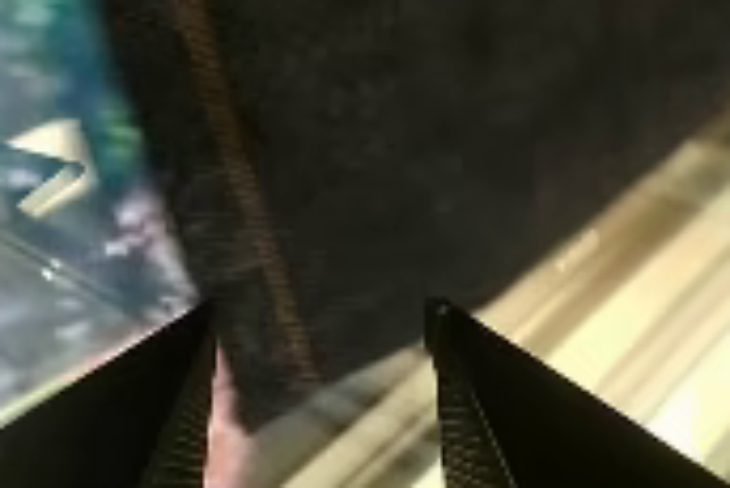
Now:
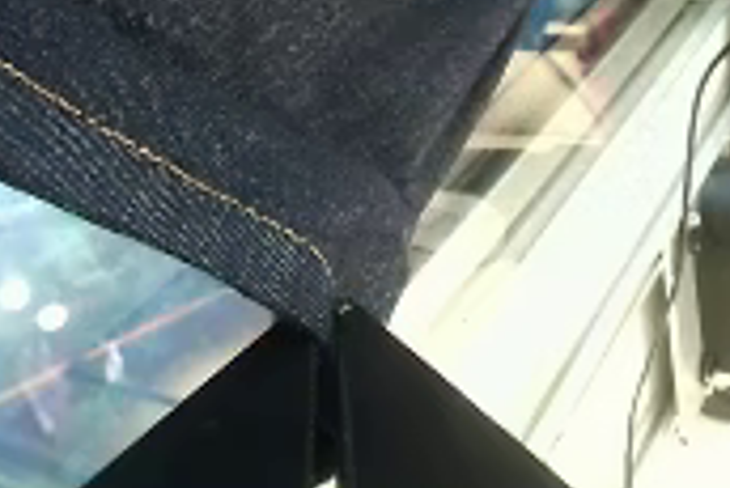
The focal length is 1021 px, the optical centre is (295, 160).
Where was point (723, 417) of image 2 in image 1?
out of view
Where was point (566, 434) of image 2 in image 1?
out of view
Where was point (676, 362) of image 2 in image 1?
out of view
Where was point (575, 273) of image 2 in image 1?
out of view
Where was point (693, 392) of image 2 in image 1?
out of view
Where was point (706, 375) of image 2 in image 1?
out of view
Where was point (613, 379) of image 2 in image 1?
out of view
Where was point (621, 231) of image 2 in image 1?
out of view
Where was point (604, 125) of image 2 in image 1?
out of view
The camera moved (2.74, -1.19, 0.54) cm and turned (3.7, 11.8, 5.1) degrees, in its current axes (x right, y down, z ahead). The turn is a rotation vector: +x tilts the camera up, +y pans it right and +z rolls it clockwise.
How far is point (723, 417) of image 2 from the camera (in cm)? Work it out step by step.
Match in image 1: out of view, so can't triangulate
Depth ≈ 57.1 cm
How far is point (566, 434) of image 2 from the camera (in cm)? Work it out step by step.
Match in image 1: out of view, so can't triangulate
Depth ≈ 45.8 cm
